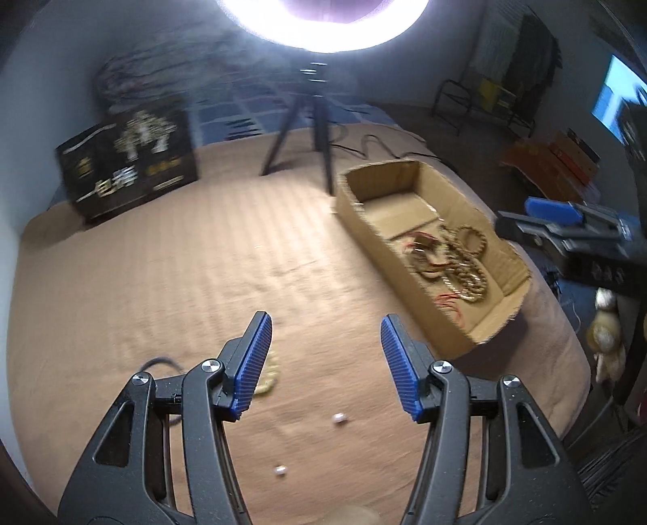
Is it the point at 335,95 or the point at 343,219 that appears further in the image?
the point at 335,95

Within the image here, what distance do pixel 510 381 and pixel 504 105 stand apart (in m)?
2.457

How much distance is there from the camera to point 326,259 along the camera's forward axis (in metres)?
0.302

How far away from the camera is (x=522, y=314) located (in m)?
0.281

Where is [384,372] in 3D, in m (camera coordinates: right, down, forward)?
(0.060, 0.119, 0.225)

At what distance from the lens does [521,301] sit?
8.59 inches

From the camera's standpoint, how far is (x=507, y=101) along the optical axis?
55.65 inches

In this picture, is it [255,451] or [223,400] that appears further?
[255,451]

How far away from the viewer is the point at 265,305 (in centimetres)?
25.6

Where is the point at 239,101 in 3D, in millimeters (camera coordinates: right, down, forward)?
(-264, -480, 639)

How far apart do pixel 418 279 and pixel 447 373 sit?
0.526 ft

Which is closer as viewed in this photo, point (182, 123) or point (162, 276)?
point (162, 276)

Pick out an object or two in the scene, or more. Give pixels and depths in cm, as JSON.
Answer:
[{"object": "bed", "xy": [161, 263], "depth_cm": 26.7}]

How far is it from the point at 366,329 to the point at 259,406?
0.134 m

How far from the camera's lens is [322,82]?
0.935 ft

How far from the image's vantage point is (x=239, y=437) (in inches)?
6.72

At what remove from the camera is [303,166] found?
0.416 metres

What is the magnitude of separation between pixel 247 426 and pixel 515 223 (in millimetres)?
267
